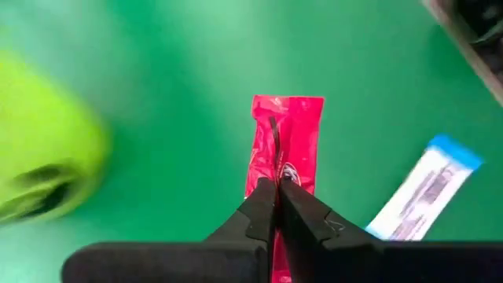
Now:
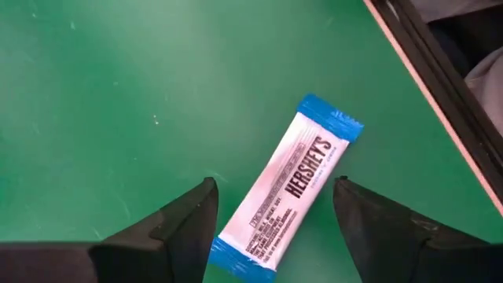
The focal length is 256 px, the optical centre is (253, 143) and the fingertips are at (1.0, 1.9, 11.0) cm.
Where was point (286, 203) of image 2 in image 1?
[420, 210]
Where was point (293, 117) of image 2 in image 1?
[424, 152]
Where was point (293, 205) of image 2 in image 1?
[425, 212]
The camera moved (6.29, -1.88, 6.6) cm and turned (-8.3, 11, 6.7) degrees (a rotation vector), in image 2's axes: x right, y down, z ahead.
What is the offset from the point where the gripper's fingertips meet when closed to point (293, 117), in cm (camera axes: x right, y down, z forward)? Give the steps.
In image 1: (424, 152)
Lens distortion: small
Corrected for the turn = (424, 152) rotated by (8.3, -11, -6.7) degrees = (359, 100)
Parallax in x = 359 - 293 = 66 px
Pixels from centre = 359 - 253 = 106 px
Depth = (focal length × move right - pixels from centre × move ahead) / parallax = (256 × 6.29 - 106 × 6.6) / 66 = (1610.24 - 699.6) / 66 = 910.64 / 66 = 13.8 cm
Right of the camera = (x - centre x) × depth / focal length = (293 - 253) × 13.8 / 256 = 2.2 cm
Down from the camera = (y - centre y) × depth / focal length = (117 - 143) × 13.8 / 256 = -1.4 cm
From the fingertips = (right, down, depth) - fingertips = (2.2, -1.4, 13.8) - (1.0, 1.9, 11.0) = (1.2, -3.3, 2.8) cm
If I closed now, would that point be between the fingertips? no
